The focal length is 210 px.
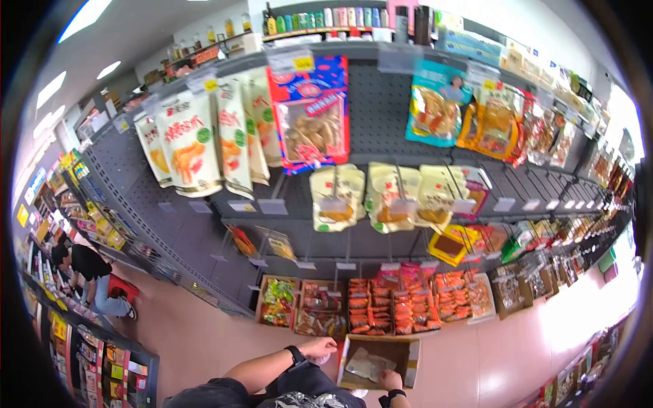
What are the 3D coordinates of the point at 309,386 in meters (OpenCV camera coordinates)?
(-0.058, 0.466, 0.400)

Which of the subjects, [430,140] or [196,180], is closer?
[196,180]

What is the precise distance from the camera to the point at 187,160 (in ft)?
1.278

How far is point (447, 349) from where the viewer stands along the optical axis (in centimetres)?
111.6

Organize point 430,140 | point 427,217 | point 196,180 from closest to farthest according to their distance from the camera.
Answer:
point 196,180 → point 430,140 → point 427,217

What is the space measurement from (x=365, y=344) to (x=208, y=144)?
3.463 feet

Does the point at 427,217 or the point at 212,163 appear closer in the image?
the point at 212,163

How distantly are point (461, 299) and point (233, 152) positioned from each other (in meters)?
1.487

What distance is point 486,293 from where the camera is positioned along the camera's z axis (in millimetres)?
1223

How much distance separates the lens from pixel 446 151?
56.7cm

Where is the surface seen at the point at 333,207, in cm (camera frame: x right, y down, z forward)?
(0.7, -0.7, 62.6)

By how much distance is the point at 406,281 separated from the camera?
1.047m

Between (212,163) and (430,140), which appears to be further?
(430,140)

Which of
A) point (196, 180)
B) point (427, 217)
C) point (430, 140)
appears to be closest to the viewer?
point (196, 180)

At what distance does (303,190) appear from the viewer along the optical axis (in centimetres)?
73.8

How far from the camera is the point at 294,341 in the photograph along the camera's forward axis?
43.68 inches

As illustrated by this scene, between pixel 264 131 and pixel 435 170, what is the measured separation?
0.474 metres

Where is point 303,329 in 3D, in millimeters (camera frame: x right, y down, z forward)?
(-179, 761, 1165)

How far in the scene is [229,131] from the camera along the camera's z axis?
35.3cm

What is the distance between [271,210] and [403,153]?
0.405 meters

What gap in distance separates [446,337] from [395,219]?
1.231 metres

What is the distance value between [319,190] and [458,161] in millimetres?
455

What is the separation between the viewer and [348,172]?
56.7 centimetres
